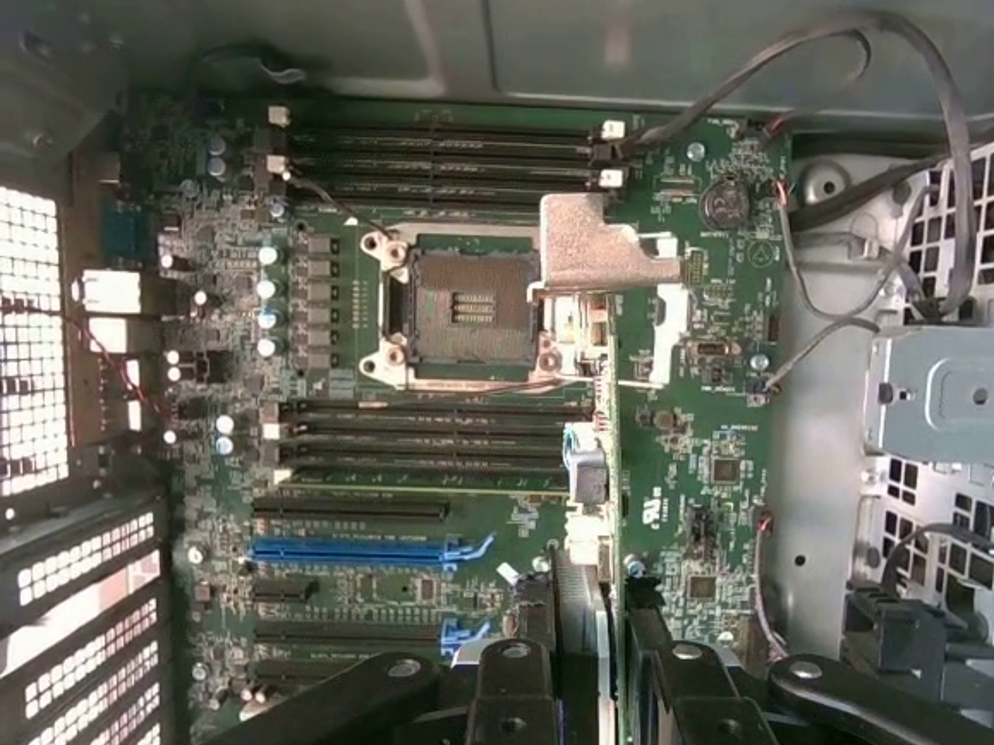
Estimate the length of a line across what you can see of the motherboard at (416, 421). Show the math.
True size ≈ 28.3 cm
Edges: (158, 416), (767, 428)
Size in pixels = √((767 - 158)² + (428 - 416)²) = 609 px
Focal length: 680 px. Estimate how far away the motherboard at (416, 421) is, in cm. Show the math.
Distance = focal length · true size / size in pixels = 680 · 28.3 / 609 = 31.6 cm
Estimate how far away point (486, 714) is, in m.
0.08
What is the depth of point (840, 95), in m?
0.28
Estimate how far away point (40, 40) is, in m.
0.22
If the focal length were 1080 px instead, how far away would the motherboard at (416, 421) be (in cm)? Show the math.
Distance = focal length · true size / size in pixels = 1080 · 28.3 / 609 = 50.2 cm
